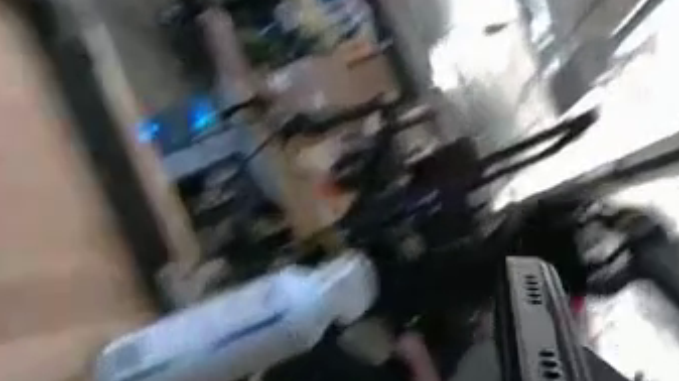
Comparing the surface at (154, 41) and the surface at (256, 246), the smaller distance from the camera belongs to the surface at (256, 246).
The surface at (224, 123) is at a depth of 2.47 m.
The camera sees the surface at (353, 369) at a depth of 2.61 m.
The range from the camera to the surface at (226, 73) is 2.36 m.
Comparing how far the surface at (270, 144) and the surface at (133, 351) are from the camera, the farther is the surface at (270, 144).
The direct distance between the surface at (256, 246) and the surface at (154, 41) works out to 1.68 m.
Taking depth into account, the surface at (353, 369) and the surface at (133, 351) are 2.17 m apart.
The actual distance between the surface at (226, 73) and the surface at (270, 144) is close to 0.27 m.
